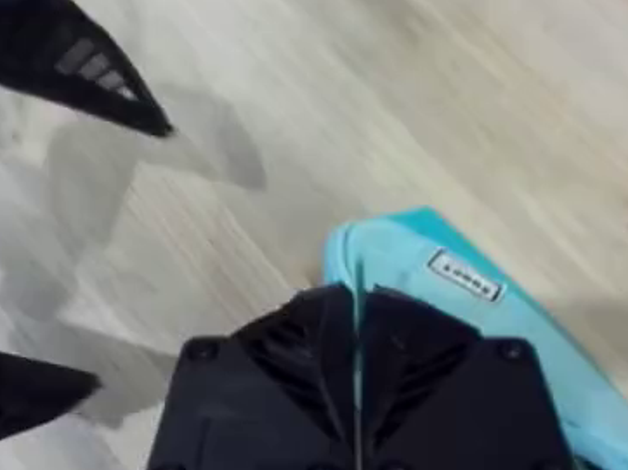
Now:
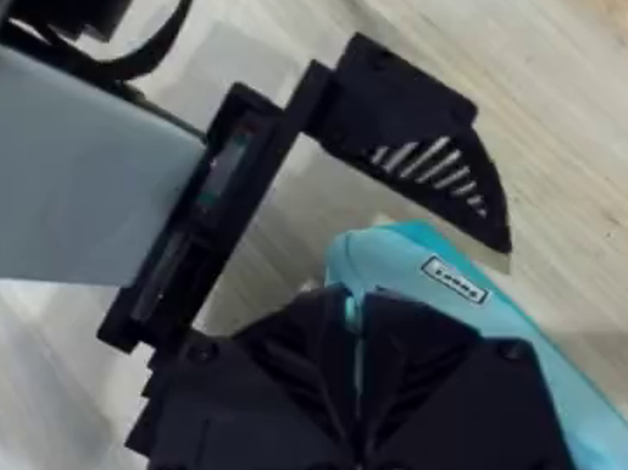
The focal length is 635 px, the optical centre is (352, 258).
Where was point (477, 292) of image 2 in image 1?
[490, 288]
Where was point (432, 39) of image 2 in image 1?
[439, 3]
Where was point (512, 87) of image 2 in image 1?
[526, 58]
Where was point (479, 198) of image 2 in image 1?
moved
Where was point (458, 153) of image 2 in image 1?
moved
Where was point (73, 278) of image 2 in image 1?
moved
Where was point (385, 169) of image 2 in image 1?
moved
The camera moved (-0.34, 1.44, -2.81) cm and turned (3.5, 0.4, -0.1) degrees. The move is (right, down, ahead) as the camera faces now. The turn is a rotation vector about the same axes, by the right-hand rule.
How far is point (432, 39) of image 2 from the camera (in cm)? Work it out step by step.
Same point in image 1: (439, 3)
Lens distortion: small
With the camera's turn undone = (439, 3) rotated by (-3.5, -0.4, 0.1) degrees = (433, 47)
Parallax in y = 47 - 39 = 8 px, too small to triangulate
Depth: about 36.9 cm
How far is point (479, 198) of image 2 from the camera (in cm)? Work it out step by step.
Same point in image 1: it moved, so can't triangulate
Depth: about 25.1 cm
